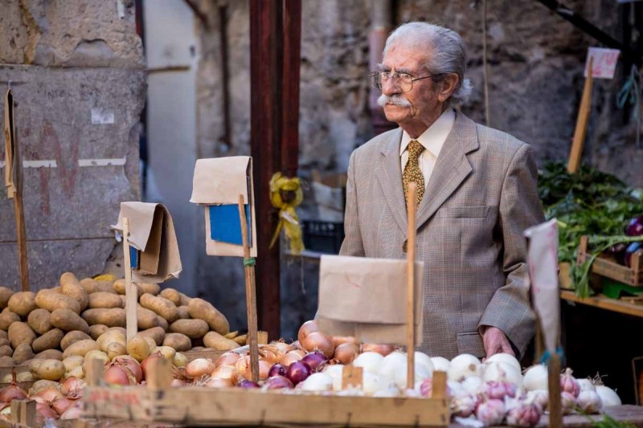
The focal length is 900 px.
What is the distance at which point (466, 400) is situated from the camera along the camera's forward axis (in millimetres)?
2162

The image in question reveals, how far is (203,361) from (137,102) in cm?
256

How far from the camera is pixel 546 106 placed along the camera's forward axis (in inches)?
257

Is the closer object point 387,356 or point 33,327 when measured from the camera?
point 387,356

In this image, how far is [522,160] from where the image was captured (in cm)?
308

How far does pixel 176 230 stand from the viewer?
365 inches

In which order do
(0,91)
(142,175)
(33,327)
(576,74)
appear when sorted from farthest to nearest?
(142,175) → (576,74) → (0,91) → (33,327)

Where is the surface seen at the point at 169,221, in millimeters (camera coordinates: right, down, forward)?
(-550, 26, 3266)

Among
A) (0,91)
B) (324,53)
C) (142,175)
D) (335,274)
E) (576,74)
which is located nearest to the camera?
(335,274)

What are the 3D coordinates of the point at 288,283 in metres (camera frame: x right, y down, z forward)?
(-0.30, 0.62, 8.01)

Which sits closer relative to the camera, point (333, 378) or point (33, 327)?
point (333, 378)

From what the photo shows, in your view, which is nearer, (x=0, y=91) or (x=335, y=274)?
(x=335, y=274)

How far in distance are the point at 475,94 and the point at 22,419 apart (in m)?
5.12

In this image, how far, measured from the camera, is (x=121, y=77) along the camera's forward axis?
17.3 ft

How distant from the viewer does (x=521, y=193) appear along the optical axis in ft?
10.1

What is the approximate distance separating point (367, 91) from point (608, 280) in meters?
3.32

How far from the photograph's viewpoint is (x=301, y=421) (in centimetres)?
190

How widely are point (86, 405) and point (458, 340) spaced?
4.85 ft

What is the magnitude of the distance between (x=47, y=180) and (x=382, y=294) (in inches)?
136

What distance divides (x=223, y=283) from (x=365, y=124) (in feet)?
7.64

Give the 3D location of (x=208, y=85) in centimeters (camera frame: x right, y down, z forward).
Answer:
(-111, -126, 889)

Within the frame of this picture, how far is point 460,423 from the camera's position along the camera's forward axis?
2.12 m

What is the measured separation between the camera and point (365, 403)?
1.91 meters
